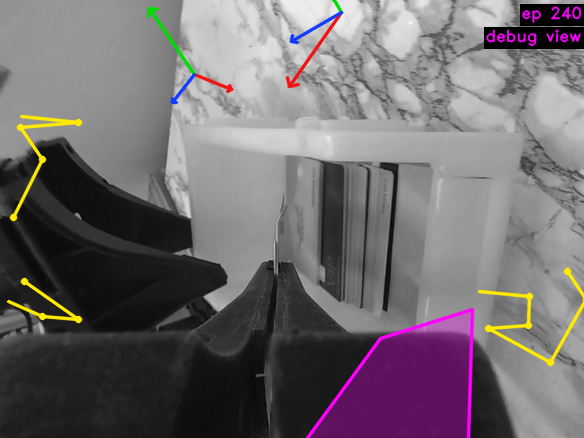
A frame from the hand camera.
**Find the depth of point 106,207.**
0.248 m.

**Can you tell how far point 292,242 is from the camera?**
0.276 m.

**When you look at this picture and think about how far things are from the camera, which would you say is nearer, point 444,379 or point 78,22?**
Point 444,379.

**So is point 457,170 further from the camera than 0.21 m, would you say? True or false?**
False.

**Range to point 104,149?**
0.535 m.

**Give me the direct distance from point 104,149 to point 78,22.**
0.182 m.

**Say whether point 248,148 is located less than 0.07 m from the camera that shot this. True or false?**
False.

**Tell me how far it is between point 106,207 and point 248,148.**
0.140 m.

